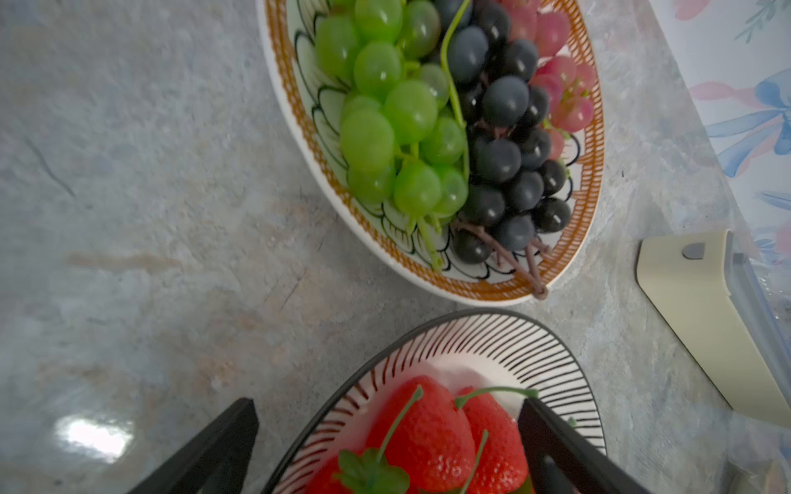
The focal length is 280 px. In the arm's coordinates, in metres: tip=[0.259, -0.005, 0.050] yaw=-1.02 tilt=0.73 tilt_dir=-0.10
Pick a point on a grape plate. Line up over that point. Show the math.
Grape plate: pixel (459, 280)
Spot straight below the gripper: (351, 375)
Gap right in the image ≈ 0.038 m
Gap up in the image ≈ 0.040 m
Image right, in the arm's axes = (cos(yaw), sin(yaw)) = (cos(-1.02), sin(-1.02)) = (0.523, -0.852)
Image up, in the arm's axes = (-sin(yaw), cos(yaw)) = (0.852, 0.523)
Move = gap right × image right + gap up × image up = 0.038 × (0.523, -0.852) + 0.040 × (0.852, 0.523) = (0.054, -0.011) m
Target = tip + move = (0.259, -0.005) + (0.054, -0.011) = (0.313, -0.016) m
Distance to move = √(0.054² + (-0.011)²) = 0.055 m
Lined up to begin with (within 0.02 m)? 0.055 ≥ 0.02, so no
